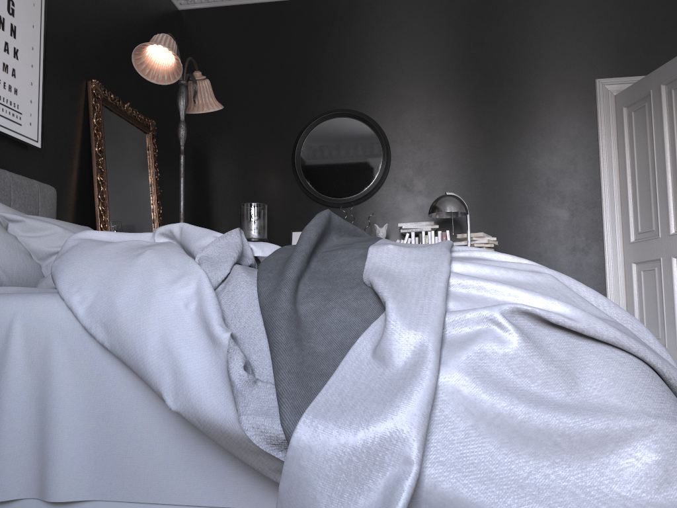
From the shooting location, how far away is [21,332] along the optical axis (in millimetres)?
1567

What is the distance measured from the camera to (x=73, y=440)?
151 centimetres

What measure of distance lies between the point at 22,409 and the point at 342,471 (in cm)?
97

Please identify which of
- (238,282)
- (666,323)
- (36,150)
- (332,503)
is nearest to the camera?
(332,503)

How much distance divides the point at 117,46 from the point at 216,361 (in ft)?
13.4

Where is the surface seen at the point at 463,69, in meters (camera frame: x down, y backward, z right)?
(-1.79, -5.35, 1.14)

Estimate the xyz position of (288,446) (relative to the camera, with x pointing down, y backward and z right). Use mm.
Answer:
(338, -1098, -94)

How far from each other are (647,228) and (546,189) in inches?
34.4

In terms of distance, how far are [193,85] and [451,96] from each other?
233 cm

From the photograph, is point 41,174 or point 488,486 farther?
point 41,174

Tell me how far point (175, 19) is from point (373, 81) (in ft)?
6.71

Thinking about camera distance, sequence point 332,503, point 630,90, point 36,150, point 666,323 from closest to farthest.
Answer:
point 332,503
point 36,150
point 666,323
point 630,90

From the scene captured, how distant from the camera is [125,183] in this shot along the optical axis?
4.48 meters

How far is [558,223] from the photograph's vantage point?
512cm

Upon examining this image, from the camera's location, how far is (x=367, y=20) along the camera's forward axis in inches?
217

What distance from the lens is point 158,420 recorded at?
149 centimetres

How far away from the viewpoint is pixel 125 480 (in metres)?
1.50

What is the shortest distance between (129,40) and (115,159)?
113cm

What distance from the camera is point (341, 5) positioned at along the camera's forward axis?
5560mm

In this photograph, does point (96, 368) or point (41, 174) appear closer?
point (96, 368)

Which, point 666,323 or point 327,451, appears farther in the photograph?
point 666,323

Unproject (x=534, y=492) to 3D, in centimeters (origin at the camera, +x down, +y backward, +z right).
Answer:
(42, -107, 36)

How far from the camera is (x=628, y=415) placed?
1.13 meters
